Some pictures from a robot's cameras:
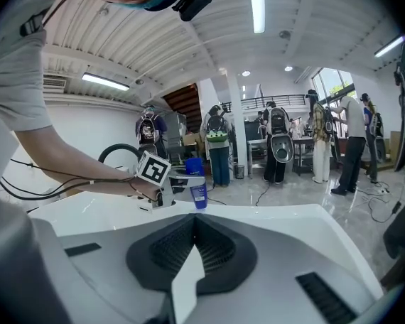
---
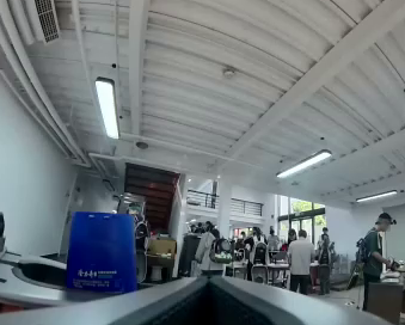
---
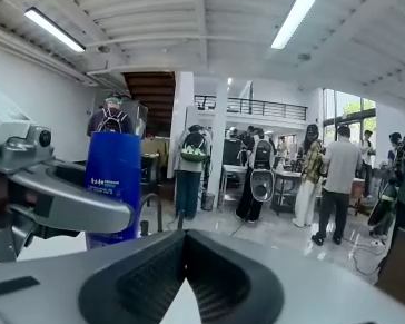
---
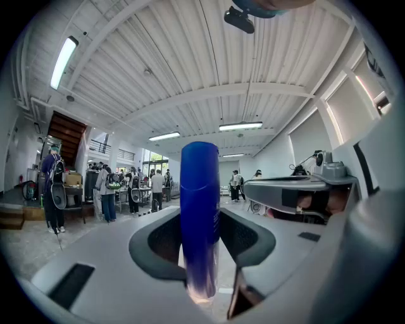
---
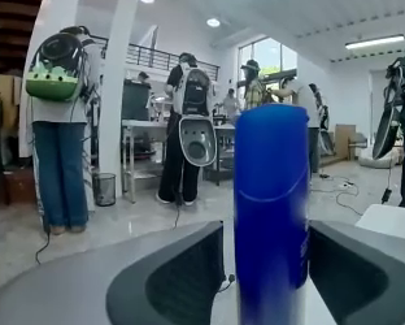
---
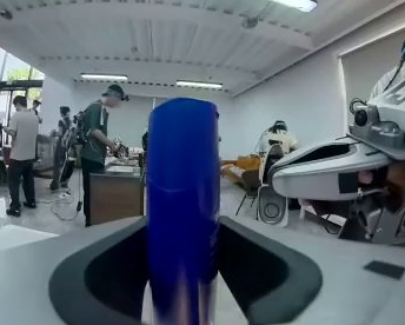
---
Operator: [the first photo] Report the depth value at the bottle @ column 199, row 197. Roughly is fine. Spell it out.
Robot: thirty-six centimetres
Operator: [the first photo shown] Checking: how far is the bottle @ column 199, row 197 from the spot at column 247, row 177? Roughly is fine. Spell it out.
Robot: two hundred thirty centimetres
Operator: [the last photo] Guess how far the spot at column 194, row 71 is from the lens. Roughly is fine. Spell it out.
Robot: three hundred ninety-six centimetres
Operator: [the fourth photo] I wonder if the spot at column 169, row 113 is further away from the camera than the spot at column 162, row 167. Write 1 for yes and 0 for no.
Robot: 0
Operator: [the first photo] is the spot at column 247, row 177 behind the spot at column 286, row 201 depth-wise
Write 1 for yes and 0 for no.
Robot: 1
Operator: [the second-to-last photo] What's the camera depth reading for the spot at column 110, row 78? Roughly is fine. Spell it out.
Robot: one hundred ninety-nine centimetres
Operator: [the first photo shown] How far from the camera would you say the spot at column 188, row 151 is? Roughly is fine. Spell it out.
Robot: two hundred sixty-five centimetres
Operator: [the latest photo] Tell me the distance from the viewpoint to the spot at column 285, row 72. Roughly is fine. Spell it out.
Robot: three hundred forty-six centimetres
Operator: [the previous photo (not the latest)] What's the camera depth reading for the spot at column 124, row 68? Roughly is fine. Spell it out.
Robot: two hundred four centimetres
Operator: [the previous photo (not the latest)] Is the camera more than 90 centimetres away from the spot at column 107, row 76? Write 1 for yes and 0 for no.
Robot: 1
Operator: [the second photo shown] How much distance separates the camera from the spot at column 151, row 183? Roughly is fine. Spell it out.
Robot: four hundred fifty-two centimetres
